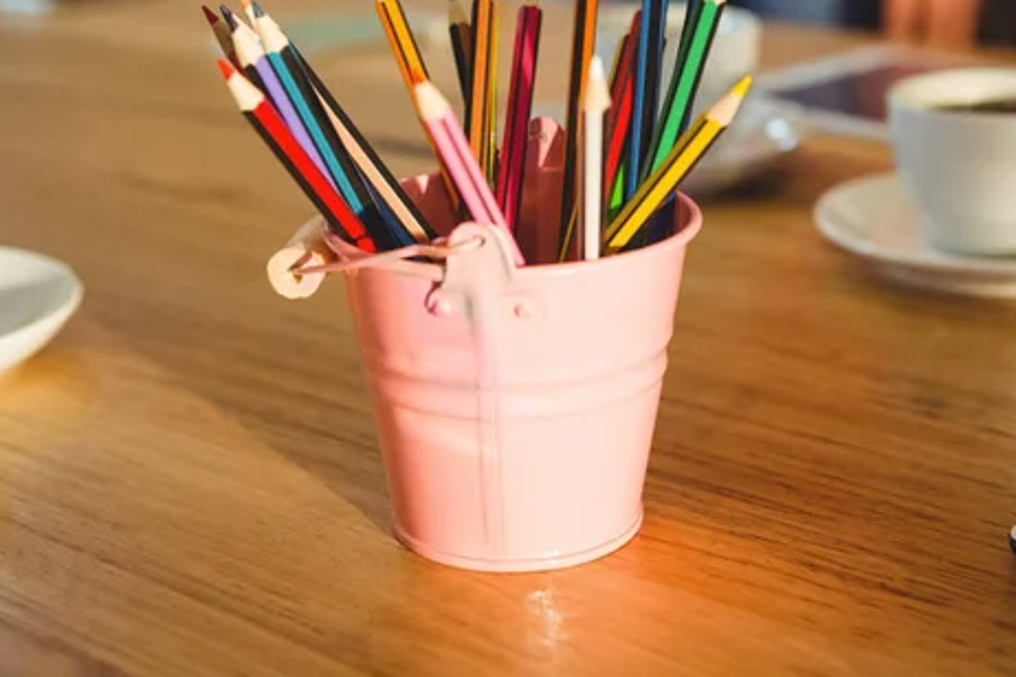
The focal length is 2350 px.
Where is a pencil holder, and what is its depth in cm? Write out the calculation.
Position in the image: (515, 387)
Opposite edges: (498, 229), (533, 568)
Size in the image = sqrt((533 - 498)**2 + (568 - 229)**2) = 341 px
Actual size ~ 9.8 cm
Distance = focal length * actual size / size in the image = 2350 * 9.8 / 341 = 67.5 cm
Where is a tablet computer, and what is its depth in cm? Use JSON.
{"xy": [880, 67], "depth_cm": 131.8}
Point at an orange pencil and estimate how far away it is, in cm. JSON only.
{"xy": [577, 102], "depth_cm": 69.1}
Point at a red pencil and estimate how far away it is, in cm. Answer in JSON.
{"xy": [520, 106], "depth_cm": 70.5}
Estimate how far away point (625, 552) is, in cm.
69.8
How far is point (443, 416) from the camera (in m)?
0.675
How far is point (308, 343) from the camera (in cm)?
85.8
